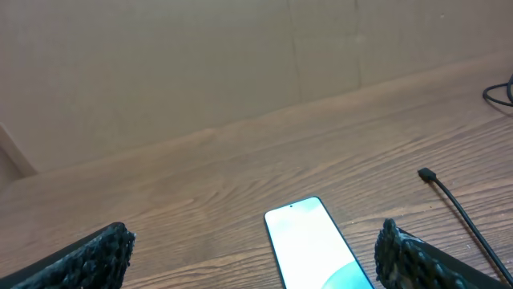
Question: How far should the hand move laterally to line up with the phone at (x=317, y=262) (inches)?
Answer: right: 2.4

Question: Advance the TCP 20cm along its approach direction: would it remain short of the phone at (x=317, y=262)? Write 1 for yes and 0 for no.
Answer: 0

